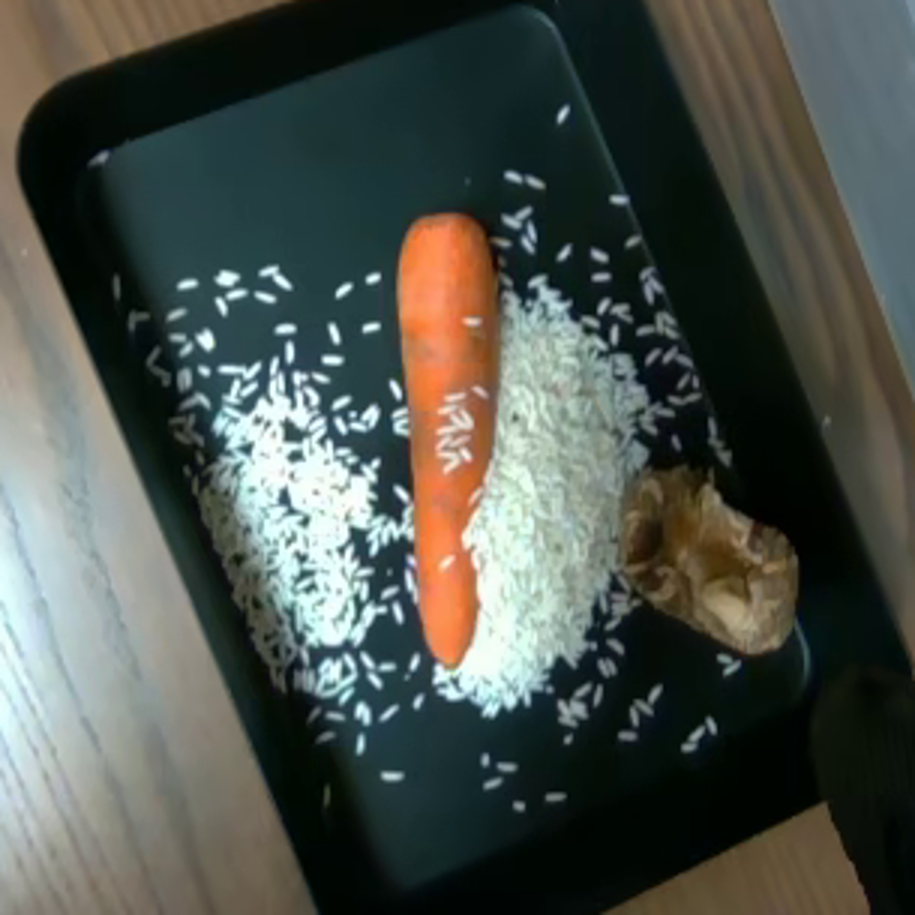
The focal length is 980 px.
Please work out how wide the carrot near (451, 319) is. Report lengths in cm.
2.3 centimetres
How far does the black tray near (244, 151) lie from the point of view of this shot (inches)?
12.1 inches
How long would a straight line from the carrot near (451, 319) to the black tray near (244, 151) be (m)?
0.086 metres
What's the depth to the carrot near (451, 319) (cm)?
29.0 centimetres
